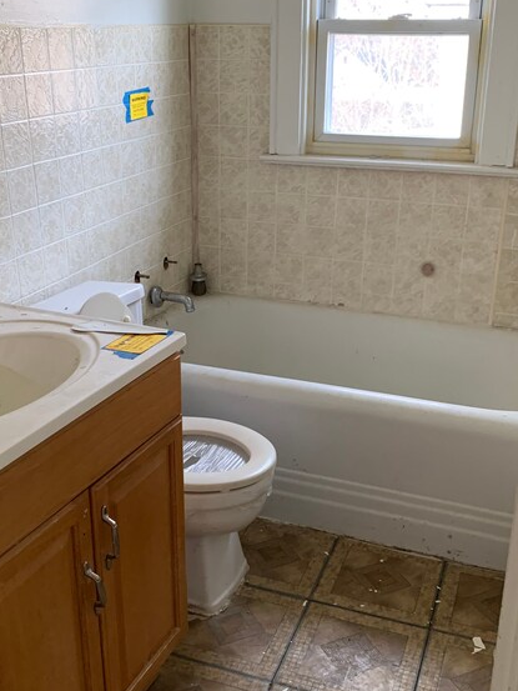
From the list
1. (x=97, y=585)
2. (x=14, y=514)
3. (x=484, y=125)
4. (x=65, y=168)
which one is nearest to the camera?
(x=14, y=514)

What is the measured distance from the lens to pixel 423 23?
2788 millimetres

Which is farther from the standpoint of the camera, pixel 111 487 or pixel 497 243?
pixel 497 243

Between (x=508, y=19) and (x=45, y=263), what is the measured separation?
1.68 metres

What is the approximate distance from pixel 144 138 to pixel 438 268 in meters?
1.16

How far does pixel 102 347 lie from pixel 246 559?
996 mm

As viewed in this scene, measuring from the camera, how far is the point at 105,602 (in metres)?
1.50

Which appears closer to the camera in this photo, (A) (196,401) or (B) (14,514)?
(B) (14,514)

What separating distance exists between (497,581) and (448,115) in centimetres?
161

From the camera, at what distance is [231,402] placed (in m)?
2.46

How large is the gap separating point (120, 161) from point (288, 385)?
91 centimetres

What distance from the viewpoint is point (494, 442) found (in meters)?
2.22

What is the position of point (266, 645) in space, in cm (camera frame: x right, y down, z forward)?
(2, 74, 200)

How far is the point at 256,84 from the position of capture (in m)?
2.98

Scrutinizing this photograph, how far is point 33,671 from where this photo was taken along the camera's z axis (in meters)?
1.34

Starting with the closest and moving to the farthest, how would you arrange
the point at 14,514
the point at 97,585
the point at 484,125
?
the point at 14,514, the point at 97,585, the point at 484,125

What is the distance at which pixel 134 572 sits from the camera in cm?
161

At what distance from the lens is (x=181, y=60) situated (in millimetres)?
2914

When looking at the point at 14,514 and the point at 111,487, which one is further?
the point at 111,487

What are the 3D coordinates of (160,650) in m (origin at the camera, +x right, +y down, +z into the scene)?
(-0.22, 0.67, 1.78)

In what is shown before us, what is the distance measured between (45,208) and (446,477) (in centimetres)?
136

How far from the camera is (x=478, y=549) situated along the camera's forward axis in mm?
2317

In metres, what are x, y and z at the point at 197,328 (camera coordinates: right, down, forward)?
(-0.24, -0.07, 3.19)
